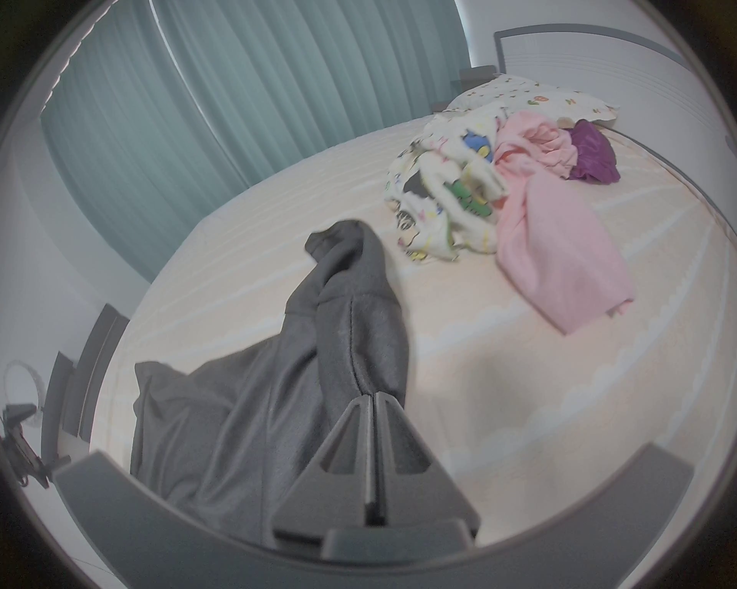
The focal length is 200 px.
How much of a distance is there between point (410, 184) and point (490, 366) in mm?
183

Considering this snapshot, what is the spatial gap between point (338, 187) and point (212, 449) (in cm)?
44.6

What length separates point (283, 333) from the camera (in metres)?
0.160

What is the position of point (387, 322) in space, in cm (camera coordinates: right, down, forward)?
(1.2, 1.7, 12.2)

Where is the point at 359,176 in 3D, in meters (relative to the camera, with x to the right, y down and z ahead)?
(-0.019, -0.253, 0.383)

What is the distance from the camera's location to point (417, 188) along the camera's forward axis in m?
0.180

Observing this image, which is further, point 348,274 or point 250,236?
point 250,236

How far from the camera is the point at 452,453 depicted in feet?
0.290

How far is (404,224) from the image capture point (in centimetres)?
18.9

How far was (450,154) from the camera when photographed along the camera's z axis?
0.462 feet

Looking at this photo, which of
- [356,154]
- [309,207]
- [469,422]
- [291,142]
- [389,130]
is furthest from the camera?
[291,142]

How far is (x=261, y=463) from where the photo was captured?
10.0 cm

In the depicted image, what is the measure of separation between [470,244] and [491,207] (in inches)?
1.48

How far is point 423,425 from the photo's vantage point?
0.340ft

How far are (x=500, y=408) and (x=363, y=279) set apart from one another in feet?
0.395

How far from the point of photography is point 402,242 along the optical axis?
18.8 centimetres

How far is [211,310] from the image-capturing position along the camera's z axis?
0.840ft

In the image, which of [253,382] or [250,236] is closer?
[253,382]

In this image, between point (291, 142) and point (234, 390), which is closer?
point (234, 390)

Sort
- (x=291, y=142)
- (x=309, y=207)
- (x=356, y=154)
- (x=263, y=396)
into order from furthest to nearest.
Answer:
(x=291, y=142), (x=356, y=154), (x=309, y=207), (x=263, y=396)

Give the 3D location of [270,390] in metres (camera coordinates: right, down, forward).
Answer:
(-0.075, 0.073, 0.134)

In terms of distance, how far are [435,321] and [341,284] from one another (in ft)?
0.244

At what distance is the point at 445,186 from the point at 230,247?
0.443 m
